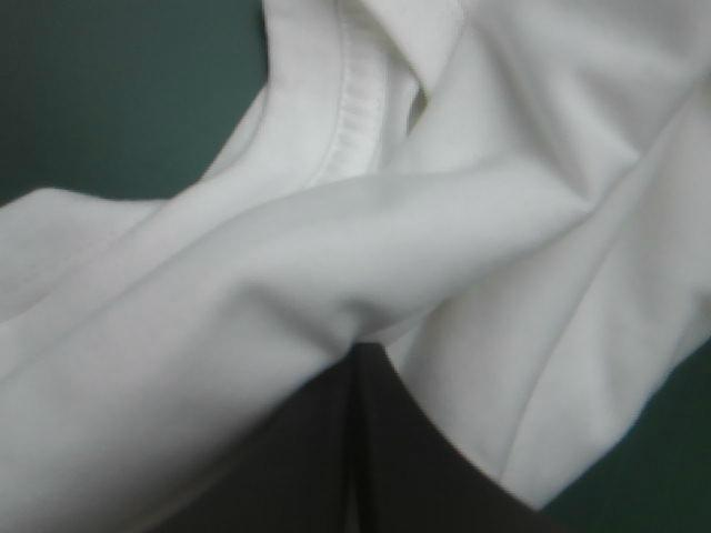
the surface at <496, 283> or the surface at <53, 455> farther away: The surface at <496, 283>
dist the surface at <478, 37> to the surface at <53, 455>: 5.0in
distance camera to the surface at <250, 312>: 4.0in
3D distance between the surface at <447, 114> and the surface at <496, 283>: 1.6in
